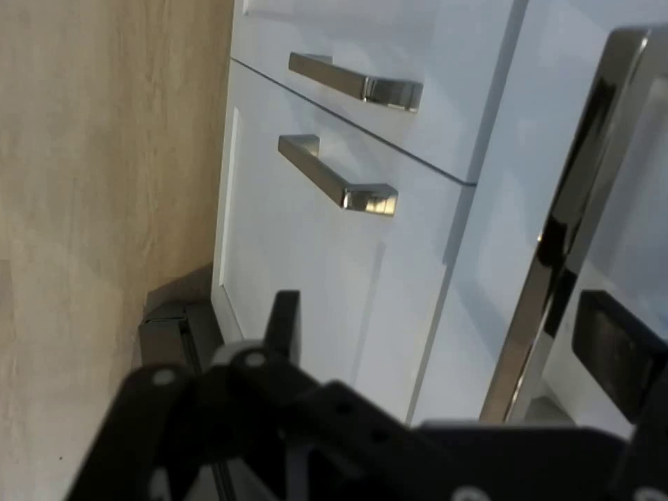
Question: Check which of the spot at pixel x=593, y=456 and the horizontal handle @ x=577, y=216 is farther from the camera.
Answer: the horizontal handle @ x=577, y=216

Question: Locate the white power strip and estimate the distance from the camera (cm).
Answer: no white power strip in view

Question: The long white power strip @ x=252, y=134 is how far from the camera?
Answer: not visible

